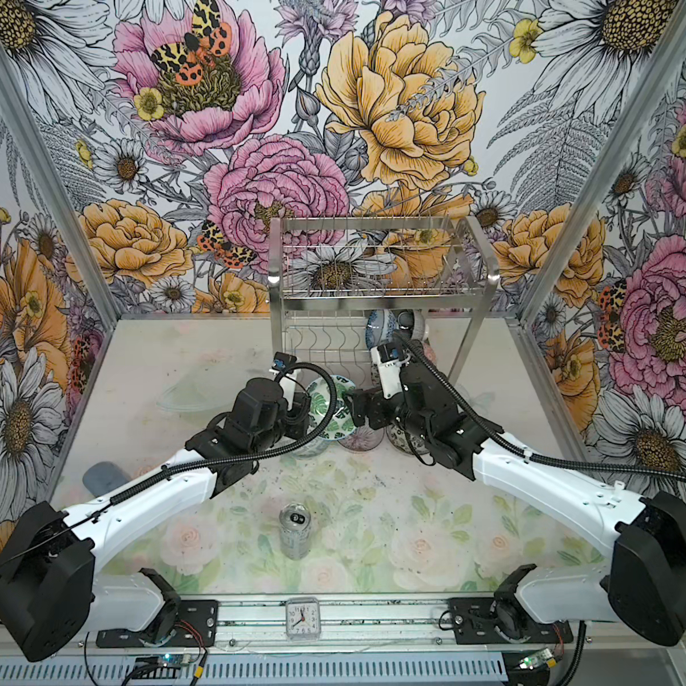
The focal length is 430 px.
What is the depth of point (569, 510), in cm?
48.8
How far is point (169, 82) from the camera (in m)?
0.82
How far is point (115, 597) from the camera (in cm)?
53.3
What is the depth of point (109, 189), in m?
0.97
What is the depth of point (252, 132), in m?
0.89
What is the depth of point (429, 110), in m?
0.86
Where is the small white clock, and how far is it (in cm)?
(302, 615), 74.3 cm
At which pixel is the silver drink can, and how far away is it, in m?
(295, 518), 0.728 m
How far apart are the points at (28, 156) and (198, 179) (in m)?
0.33
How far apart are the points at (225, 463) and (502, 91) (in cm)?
85.5
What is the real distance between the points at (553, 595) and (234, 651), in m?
0.50
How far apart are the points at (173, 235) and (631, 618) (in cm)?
106.0
